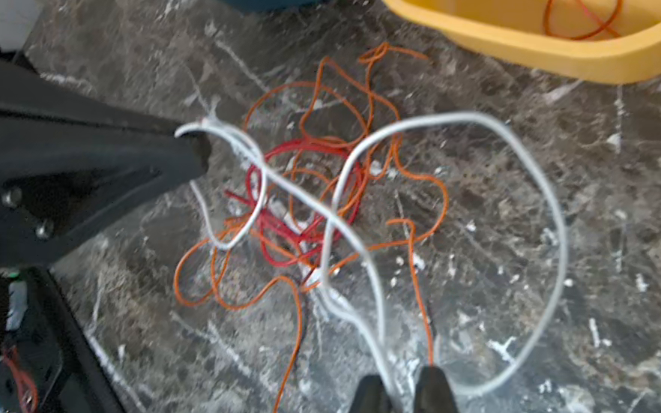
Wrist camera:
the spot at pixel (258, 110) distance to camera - 14 inches
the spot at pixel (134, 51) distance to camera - 18 inches
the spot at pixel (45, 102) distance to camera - 8 inches
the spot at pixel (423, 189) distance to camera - 11 inches
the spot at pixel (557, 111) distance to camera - 9 inches
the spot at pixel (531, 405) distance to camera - 9 inches
